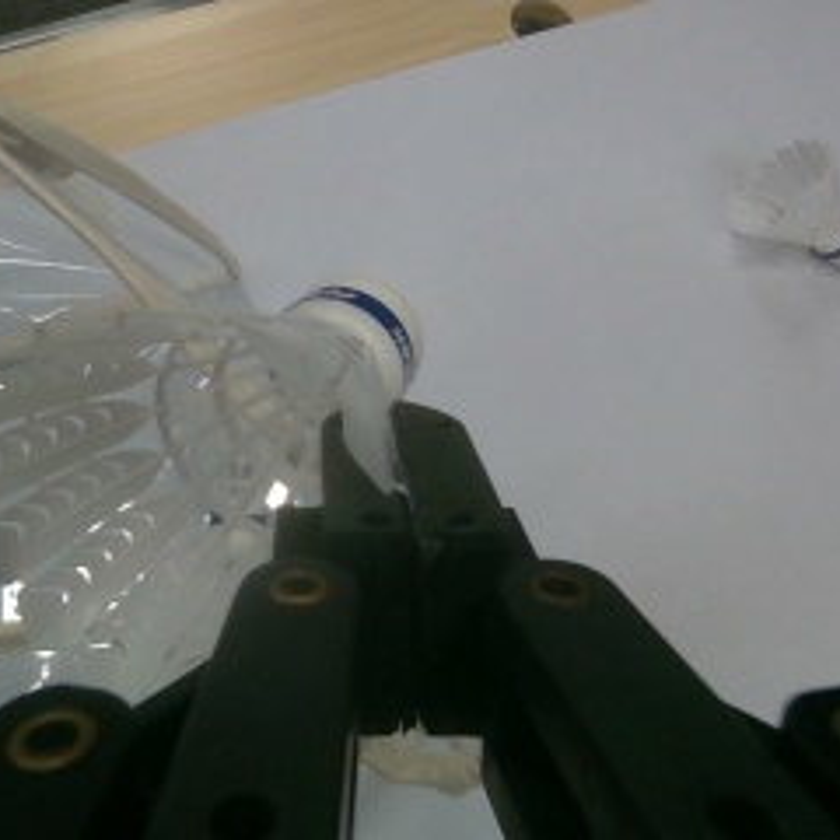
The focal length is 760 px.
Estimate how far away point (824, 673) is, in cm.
39.0
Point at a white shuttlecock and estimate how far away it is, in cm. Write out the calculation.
Position in the image: (789, 208)
Edges: (792, 243), (825, 147)
Apparent size = √((825 − 792)² + (243 − 147)²) = 102 px
Physical size ≈ 5.8 cm
Depth = focal length × physical size / apparent size = 760 × 5.8 / 102 = 43.2 cm
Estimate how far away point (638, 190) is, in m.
0.47
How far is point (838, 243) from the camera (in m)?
0.46
